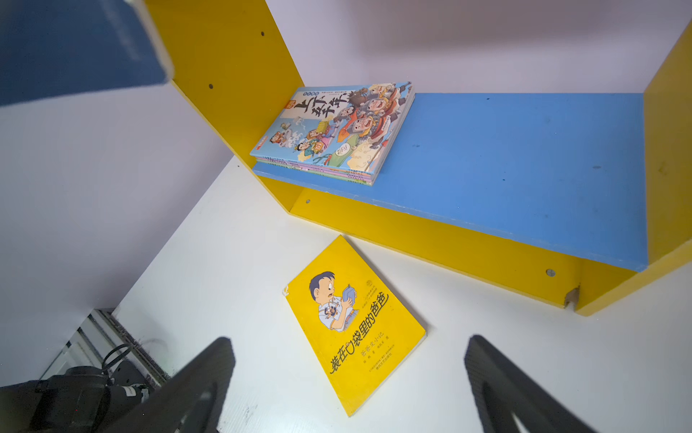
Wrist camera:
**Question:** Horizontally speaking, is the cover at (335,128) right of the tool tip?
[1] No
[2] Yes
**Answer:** 1

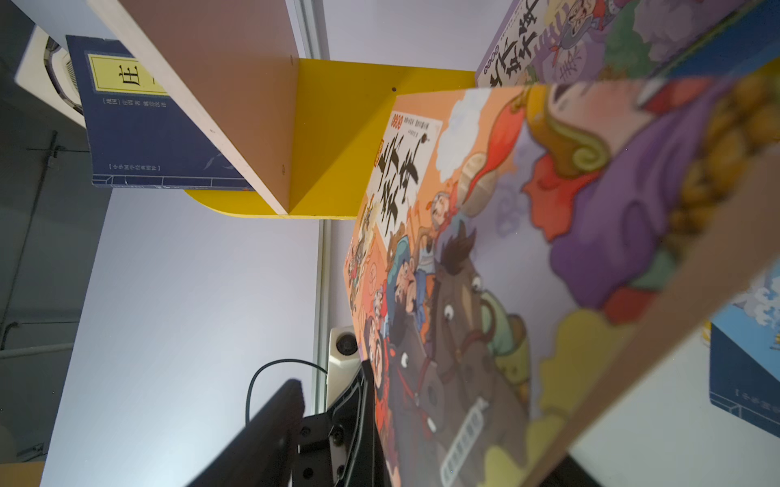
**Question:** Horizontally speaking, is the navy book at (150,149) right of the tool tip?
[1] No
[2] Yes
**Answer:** 1

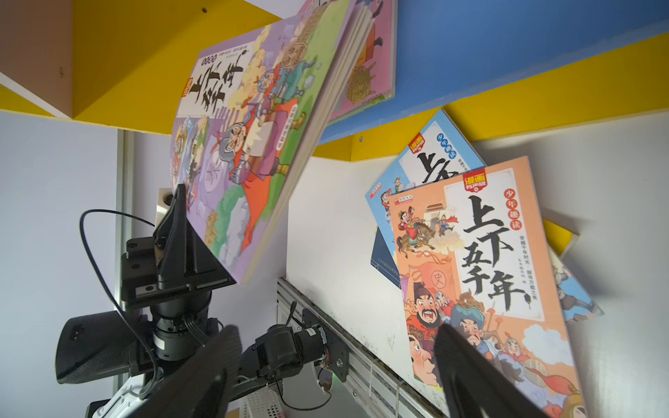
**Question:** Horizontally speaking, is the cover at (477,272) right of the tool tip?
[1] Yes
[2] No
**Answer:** 1

